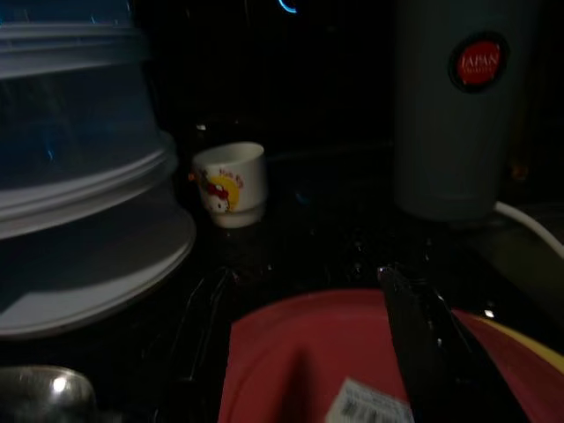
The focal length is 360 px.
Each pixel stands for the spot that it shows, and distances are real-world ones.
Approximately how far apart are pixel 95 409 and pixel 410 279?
20.5 centimetres

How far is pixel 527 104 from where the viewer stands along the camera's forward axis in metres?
0.390

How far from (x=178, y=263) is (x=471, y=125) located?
1.010 feet

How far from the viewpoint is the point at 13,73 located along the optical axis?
231 millimetres

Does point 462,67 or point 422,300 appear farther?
point 462,67

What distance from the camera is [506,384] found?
6.4 cm

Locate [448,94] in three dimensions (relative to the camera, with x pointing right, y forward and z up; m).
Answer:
(0.148, 0.320, 0.105)

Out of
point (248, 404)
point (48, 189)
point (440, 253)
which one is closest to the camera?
point (248, 404)

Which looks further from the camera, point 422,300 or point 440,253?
point 440,253

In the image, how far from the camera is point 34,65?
23.6 centimetres

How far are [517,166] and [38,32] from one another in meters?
0.487

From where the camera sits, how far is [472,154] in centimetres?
34.6

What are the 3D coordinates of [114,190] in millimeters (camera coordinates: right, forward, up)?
(-136, 286, 16)

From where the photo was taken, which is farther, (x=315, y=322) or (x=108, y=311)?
(x=108, y=311)

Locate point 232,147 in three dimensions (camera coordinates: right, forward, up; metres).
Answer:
(-0.065, 0.449, 0.080)

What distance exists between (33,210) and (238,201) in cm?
19.8

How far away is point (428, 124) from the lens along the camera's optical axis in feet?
1.126

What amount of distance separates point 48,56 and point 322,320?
0.821 feet

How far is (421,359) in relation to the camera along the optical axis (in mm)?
79

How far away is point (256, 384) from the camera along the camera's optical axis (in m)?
0.185

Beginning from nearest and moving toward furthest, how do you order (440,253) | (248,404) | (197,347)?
1. (197,347)
2. (248,404)
3. (440,253)

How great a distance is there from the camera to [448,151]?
0.348m
